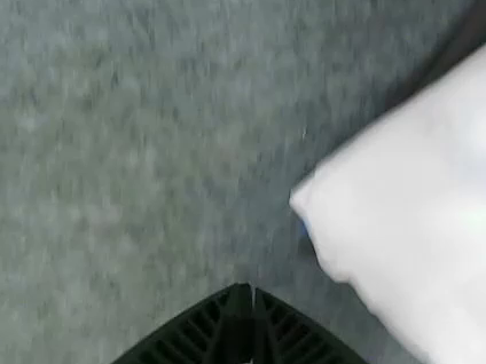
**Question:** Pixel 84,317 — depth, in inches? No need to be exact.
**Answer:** I'd estimate 11 in.

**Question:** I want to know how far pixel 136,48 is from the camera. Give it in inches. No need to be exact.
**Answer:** It's roughly 11 in from the lens.

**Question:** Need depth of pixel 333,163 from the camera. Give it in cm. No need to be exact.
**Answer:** Close to 24 cm.

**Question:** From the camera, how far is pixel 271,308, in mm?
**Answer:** The depth is 126 mm.

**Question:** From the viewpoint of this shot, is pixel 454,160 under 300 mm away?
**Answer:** yep

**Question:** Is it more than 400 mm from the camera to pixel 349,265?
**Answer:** nope

